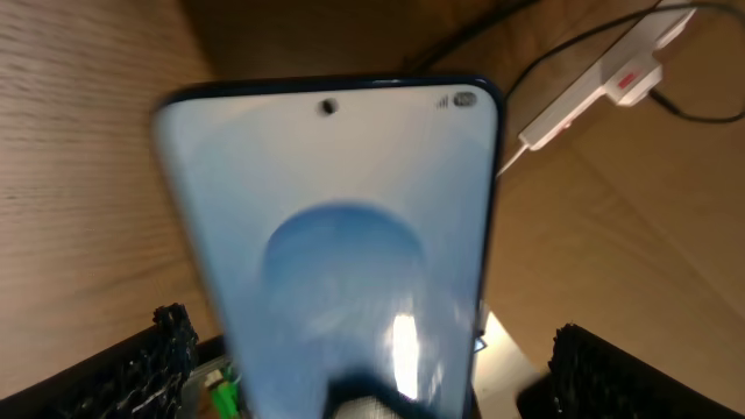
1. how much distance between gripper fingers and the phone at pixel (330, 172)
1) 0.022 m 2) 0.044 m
2
